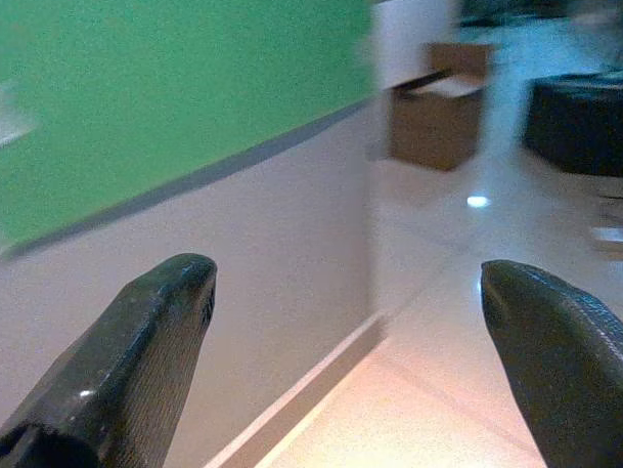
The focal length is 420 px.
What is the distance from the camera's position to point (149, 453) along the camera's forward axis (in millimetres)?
69

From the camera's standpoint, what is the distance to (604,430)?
2.39 inches

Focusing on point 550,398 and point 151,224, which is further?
point 151,224

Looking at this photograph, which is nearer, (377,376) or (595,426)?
(595,426)

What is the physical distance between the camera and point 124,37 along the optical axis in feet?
1.216

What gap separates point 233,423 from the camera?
2.449ft

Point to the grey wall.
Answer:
(272, 239)

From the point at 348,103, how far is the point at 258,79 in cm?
18.3

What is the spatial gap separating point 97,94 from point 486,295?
38.4cm

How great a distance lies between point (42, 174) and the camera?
363 millimetres

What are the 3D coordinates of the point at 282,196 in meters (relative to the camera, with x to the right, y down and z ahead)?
(-0.042, -0.054, 0.607)

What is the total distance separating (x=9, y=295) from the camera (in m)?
0.382

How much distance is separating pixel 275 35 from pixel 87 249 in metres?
0.316

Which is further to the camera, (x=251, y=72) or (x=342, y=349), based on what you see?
(x=342, y=349)

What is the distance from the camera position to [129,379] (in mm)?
60

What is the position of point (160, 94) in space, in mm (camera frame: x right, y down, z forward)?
(-150, -138, 413)

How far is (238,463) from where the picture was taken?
30.35 inches

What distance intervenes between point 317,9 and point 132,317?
0.533m
